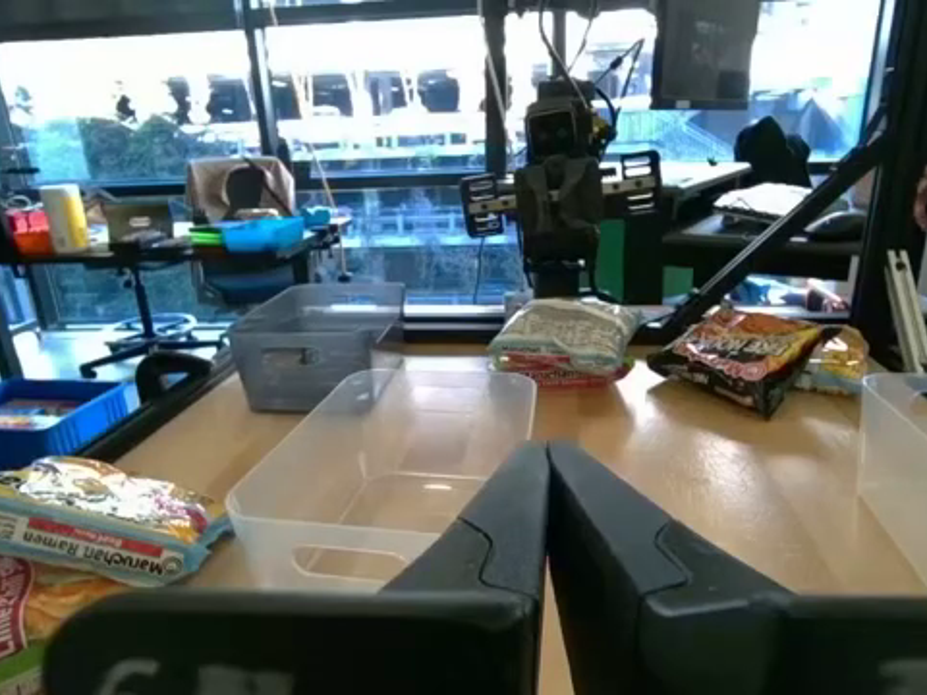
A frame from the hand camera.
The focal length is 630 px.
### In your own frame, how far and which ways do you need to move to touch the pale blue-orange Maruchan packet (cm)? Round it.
Left by 23 centimeters, down by 13 centimeters, forward by 18 centimeters

